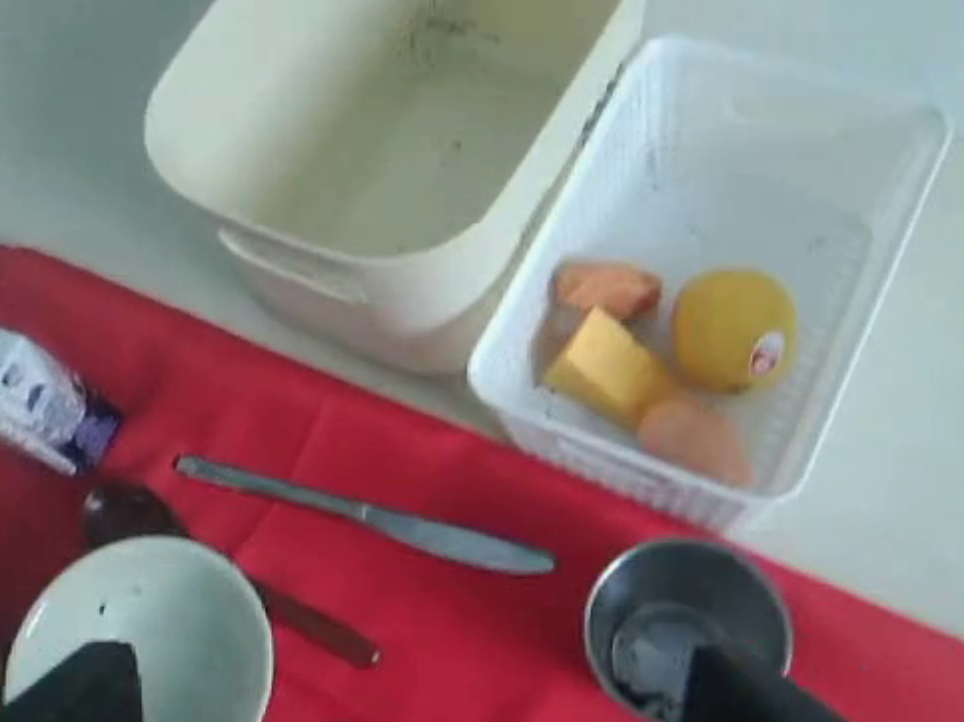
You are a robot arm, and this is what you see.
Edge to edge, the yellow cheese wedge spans 52mm.
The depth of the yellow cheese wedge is 476mm.
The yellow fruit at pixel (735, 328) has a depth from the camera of 453mm.
